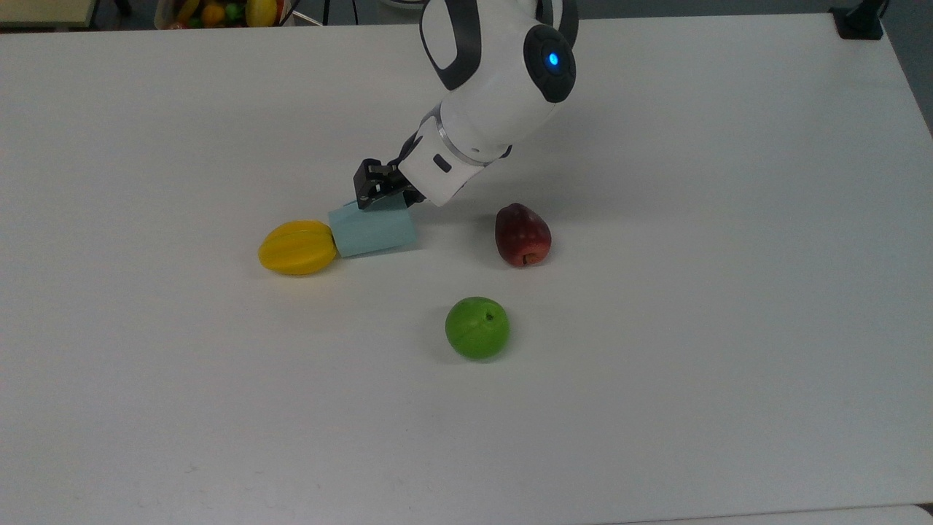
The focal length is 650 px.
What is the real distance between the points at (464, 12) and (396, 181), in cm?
23.7
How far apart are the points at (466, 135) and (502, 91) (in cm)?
7.4
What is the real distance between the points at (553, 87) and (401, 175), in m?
0.241
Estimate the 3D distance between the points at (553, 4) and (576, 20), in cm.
3.6
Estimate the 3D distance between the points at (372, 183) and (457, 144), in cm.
14.6
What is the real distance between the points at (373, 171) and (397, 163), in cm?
3.0
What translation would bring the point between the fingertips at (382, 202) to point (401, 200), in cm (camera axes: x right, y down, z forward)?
2.5, -0.5, 1.6
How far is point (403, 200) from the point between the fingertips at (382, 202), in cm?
3.1
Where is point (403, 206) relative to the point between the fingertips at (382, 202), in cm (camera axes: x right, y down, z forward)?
2.7, 0.5, 1.4
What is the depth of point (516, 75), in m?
0.591
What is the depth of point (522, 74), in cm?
58.8
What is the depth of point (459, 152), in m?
0.682
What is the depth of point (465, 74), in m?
0.634
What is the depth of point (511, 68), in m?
0.592
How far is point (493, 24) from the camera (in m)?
0.612
